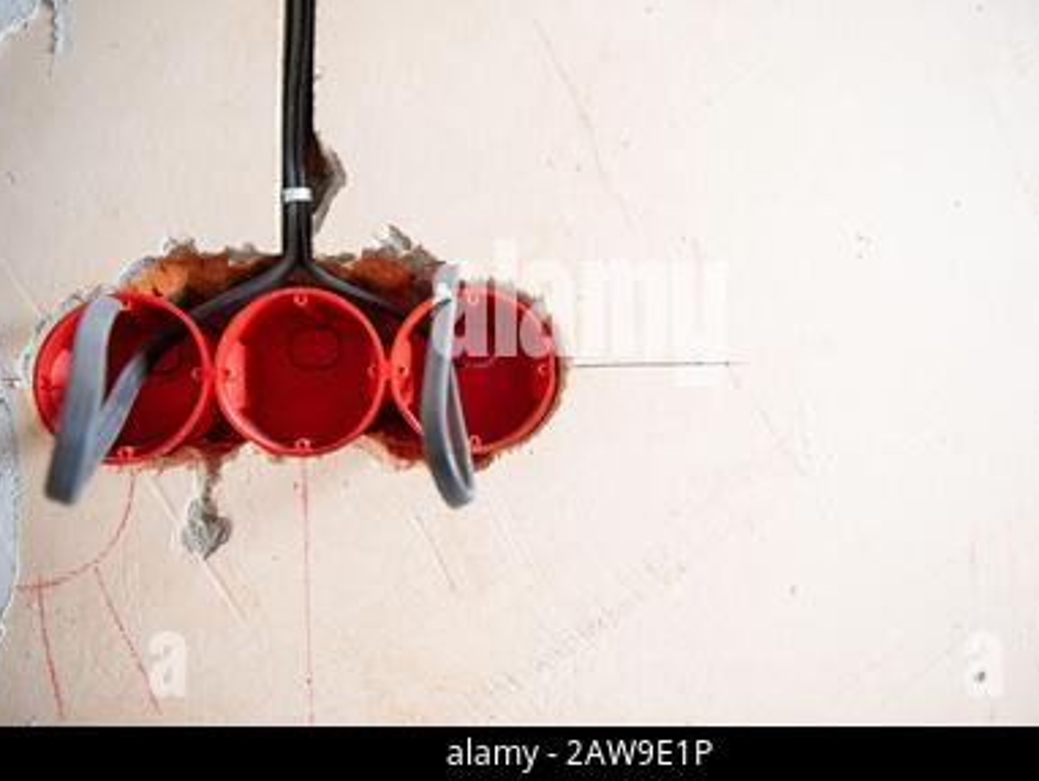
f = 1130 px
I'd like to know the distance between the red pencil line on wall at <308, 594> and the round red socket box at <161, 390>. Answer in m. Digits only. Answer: 0.100
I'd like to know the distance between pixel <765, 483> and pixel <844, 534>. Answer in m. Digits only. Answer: 0.039
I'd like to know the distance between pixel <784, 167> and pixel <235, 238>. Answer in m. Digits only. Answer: 0.226
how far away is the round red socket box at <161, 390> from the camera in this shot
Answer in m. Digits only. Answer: 0.445
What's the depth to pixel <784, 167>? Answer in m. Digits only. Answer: 0.466
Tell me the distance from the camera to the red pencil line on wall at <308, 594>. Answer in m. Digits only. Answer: 0.455
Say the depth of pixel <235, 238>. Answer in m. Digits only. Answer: 0.454
